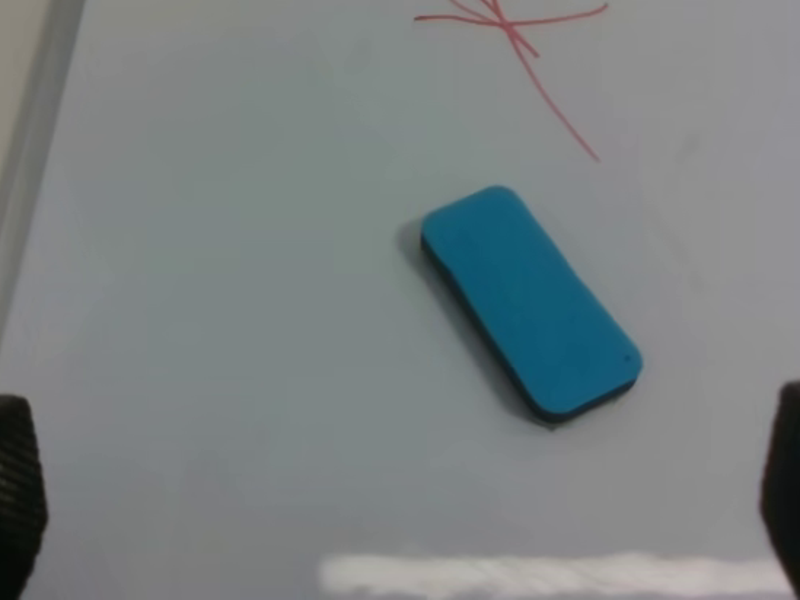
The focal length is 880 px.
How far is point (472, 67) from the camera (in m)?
0.441
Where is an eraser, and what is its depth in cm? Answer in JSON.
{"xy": [532, 302], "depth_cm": 37.0}
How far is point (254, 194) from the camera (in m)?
0.419
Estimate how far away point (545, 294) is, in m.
0.371
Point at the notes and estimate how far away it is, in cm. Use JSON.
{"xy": [509, 25], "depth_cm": 45.1}
